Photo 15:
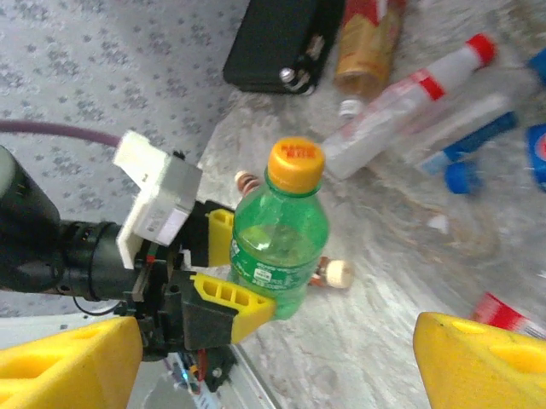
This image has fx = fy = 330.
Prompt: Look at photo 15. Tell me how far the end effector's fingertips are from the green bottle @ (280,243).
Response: Roughly 10.7 cm.

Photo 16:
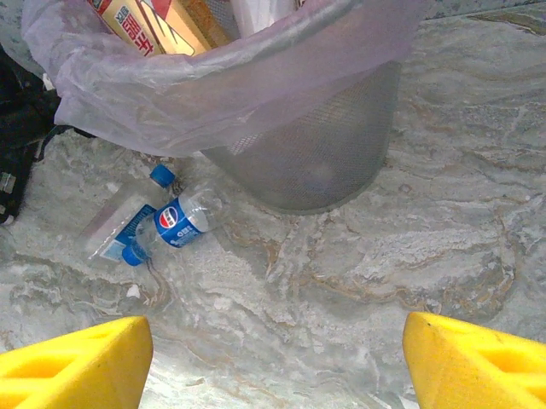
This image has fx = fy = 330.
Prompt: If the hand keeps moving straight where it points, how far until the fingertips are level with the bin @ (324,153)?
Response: 20.6 cm or so.

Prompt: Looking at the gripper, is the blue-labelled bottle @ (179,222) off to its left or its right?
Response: Easy: left.

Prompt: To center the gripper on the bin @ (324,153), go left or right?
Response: Right for the bin @ (324,153).

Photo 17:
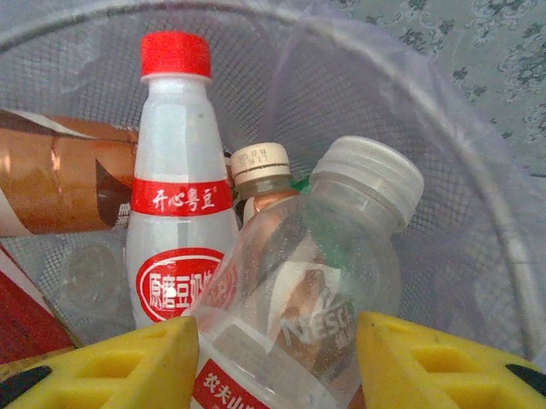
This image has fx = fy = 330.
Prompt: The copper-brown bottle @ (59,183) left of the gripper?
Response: yes

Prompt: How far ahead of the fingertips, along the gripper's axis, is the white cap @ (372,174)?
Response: Close to 5.4 cm.

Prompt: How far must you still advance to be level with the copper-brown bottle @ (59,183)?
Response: 5.9 cm ahead.

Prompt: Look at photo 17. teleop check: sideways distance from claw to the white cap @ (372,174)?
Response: For the white cap @ (372,174): 3.8 cm right.

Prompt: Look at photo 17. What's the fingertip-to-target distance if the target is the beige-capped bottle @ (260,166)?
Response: It measures 9.0 cm.

